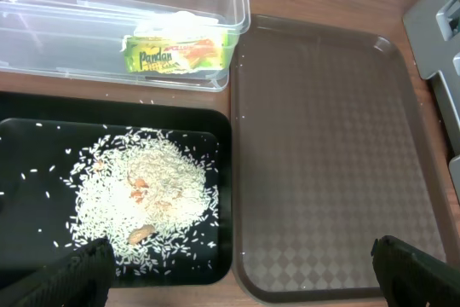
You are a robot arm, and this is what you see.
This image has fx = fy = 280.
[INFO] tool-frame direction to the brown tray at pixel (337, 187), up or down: Down.
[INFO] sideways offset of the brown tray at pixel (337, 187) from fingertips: 13 centimetres right.
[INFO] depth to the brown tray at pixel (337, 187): 36 centimetres.
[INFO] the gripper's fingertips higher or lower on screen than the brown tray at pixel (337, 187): Lower.
